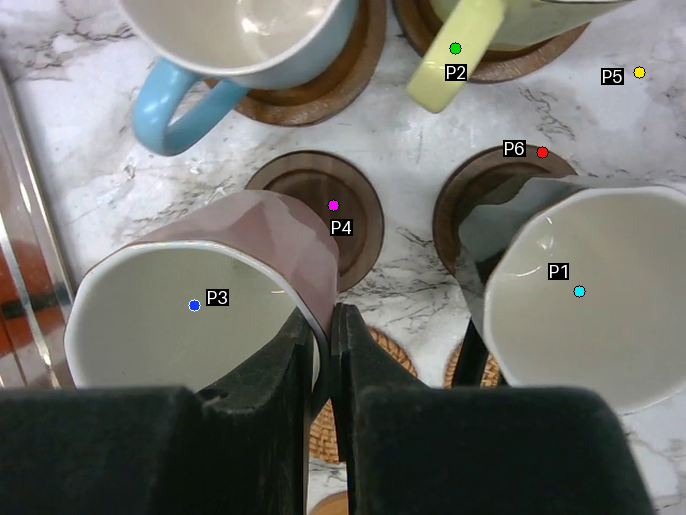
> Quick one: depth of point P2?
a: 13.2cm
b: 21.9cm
a
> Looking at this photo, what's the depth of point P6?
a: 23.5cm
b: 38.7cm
a
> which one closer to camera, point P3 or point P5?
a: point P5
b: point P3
b
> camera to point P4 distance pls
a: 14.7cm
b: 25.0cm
b
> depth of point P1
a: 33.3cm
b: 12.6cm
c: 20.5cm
c
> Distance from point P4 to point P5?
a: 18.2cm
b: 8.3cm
a
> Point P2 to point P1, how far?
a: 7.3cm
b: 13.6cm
b
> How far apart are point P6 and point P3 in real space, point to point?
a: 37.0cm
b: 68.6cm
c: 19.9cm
c
